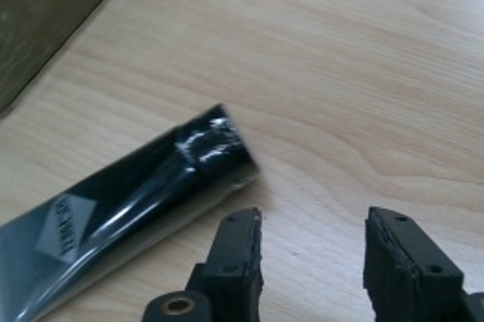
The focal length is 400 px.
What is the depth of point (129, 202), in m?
0.175
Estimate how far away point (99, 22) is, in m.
0.260
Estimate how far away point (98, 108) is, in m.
0.233
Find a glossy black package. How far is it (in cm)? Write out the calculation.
Pixel: (85, 231)
Edge pixels: (80, 181), (130, 256)
Size in the image = sqrt((130 - 80)^2 + (256 - 181)^2) = 90 px
Physical size ≈ 4.2 cm
Depth = focal length * physical size / size in the image = 400 * 4.2 / 90 = 18.7 cm
